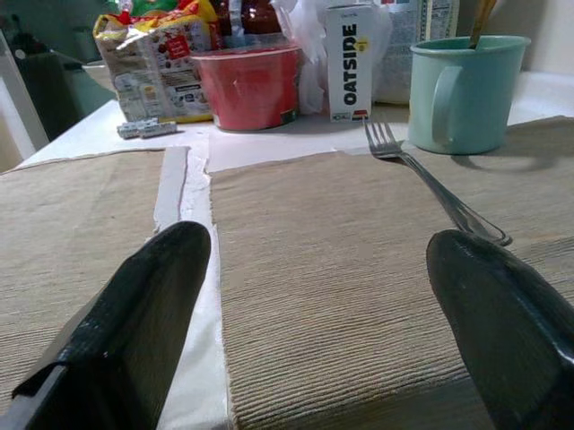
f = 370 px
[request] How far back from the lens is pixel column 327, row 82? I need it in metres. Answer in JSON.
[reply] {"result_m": 0.403}
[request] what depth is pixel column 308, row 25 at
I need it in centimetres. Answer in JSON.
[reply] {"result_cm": 37.2}
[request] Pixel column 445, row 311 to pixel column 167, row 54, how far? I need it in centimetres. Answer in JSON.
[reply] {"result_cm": 46.5}
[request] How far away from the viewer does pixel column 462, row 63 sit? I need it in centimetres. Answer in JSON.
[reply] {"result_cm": 26.8}
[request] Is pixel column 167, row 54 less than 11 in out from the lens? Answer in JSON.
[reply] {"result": false}
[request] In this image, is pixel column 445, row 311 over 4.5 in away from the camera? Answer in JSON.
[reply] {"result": false}
